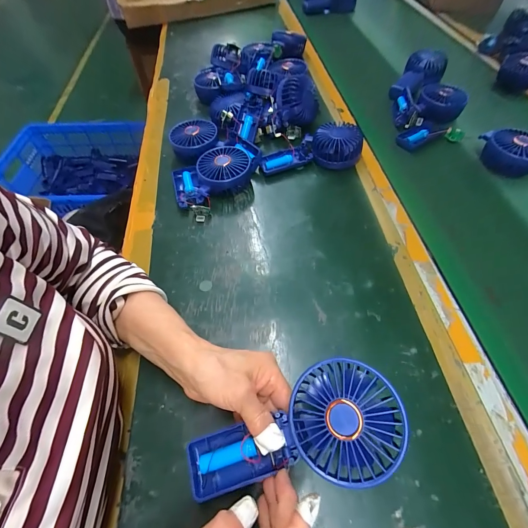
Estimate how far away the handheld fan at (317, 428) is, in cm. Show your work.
Edges: (187, 446), (408, 428)
True size ≈ 18.3 cm
Apparent size = sqrt((408 - 187)^2 + (446 - 428)^2) = 222 px
Focal length ≈ 280 px
Depth = focal length * true size / apparent size = 280 * 18.3 / 222 = 23.1 cm
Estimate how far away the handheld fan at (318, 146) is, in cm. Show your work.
Edges: (261, 158), (362, 149)
True size ≈ 17.5 cm
Apparent size = sqrt((362 - 261)^2 + (158 - 149)^2) = 101 px
Depth = focal length * true size / apparent size = 280 * 17.5 / 101 = 48.5 cm
